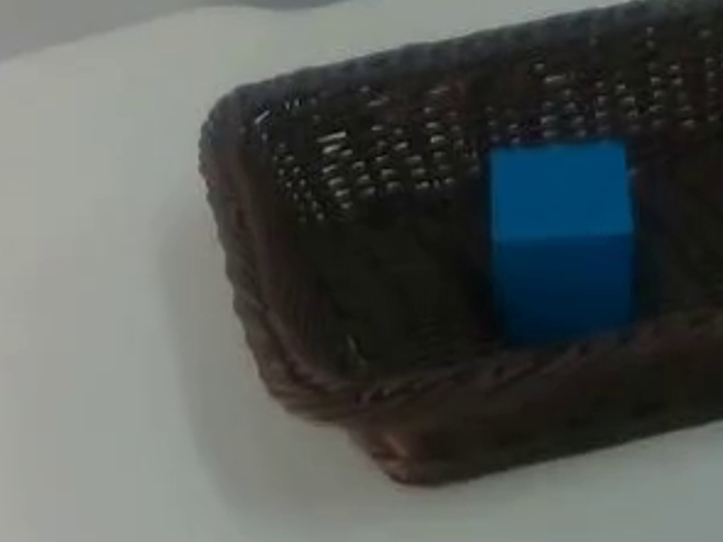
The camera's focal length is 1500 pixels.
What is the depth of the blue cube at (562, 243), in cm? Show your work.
Physical span ≈ 4.8 cm
Endpoints: (494, 246), (634, 241)
Span in the image = √((634 − 494)² + (246 − 241)²) = 140 px
Depth = focal length × physical span ÷ span in the image = 1500 × 4.8 ÷ 140 = 51.4 cm
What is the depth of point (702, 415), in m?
0.542
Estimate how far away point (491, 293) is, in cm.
57.9
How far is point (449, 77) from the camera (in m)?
0.591
